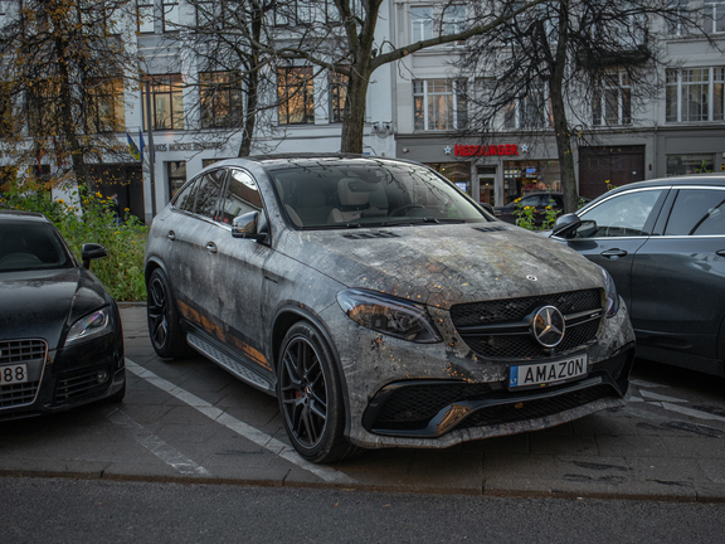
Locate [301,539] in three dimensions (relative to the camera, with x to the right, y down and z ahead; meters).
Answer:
(-0.27, 1.20, 3.08)

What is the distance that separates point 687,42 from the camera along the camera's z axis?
32.4m

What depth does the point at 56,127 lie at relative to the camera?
21659mm

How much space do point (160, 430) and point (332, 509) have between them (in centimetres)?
172

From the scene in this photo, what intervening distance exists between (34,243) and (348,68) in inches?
273

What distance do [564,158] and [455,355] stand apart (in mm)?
17358

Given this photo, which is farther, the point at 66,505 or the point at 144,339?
the point at 144,339

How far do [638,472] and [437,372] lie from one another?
1.32 meters

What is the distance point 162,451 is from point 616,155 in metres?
32.6

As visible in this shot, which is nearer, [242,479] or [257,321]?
[242,479]

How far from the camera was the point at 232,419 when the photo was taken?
478cm

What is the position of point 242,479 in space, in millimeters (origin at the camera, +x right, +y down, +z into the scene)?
(-658, 1133, 3751)

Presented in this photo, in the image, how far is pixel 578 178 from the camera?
3321 centimetres

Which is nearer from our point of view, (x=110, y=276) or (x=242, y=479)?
(x=242, y=479)

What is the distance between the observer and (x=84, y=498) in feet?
11.7

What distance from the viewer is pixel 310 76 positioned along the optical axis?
1143cm

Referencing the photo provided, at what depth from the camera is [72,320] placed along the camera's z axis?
14.8 ft

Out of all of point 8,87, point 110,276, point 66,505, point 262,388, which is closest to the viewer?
point 66,505

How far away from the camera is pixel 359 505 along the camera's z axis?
3426 millimetres

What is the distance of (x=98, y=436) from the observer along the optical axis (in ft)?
14.8

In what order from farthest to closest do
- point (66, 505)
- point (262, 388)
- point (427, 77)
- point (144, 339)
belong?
point (427, 77) → point (144, 339) → point (262, 388) → point (66, 505)

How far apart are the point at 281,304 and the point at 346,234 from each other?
0.59 m

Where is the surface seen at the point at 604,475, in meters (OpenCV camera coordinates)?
(1.30, 1.09, 3.71)
